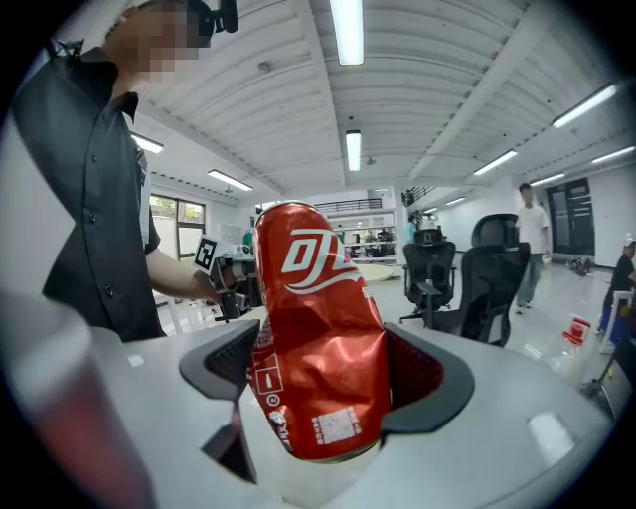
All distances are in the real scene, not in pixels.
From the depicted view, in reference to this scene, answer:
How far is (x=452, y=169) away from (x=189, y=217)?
7171 millimetres

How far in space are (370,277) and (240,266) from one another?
3.807 ft

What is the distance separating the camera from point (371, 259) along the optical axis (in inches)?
142.97

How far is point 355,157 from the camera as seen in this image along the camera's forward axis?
7.417 feet

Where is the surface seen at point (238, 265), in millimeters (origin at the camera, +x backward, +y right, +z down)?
(-239, -147, 27)

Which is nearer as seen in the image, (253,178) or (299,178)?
(253,178)

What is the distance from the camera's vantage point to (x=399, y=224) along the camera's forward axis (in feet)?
12.307

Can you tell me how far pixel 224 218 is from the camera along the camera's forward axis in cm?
420.5

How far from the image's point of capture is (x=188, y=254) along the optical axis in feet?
10.454

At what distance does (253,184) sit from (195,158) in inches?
66.97

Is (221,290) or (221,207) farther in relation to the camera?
(221,207)

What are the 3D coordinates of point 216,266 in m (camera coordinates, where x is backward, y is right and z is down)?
(-0.234, -0.192, 0.030)

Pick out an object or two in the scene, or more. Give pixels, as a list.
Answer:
- dented can [316, 299]

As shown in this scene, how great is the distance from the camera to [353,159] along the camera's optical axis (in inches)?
92.06

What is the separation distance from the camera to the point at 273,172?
308.1 centimetres

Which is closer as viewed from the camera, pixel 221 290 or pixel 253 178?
pixel 221 290

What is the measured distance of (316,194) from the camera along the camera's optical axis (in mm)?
4285

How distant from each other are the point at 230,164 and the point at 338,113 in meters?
2.100
